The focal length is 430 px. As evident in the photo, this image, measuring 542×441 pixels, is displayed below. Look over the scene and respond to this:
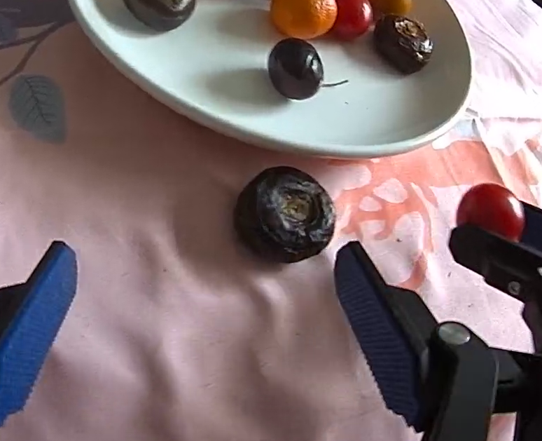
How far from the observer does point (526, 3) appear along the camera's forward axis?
0.38 meters

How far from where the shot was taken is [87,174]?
0.556 feet

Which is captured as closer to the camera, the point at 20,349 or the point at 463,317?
the point at 20,349

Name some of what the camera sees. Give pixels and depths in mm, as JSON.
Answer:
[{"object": "wrinkled dark fruit", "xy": [285, 214], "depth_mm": 170}]

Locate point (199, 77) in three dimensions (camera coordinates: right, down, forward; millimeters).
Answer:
(-35, -70, 201)

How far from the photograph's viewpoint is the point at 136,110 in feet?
0.62

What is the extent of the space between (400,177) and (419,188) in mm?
13

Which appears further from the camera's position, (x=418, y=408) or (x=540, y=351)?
(x=540, y=351)

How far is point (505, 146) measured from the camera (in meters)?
0.26

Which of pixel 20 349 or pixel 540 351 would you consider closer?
pixel 20 349

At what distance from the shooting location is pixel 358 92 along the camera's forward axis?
0.760 ft

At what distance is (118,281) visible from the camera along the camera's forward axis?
157mm

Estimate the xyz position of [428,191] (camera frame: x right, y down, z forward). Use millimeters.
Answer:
(87, -13, 225)

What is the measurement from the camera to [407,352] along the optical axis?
0.09 m

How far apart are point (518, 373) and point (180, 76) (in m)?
0.18

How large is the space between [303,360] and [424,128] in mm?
122

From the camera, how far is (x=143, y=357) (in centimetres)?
14.8

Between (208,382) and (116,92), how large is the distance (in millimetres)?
137
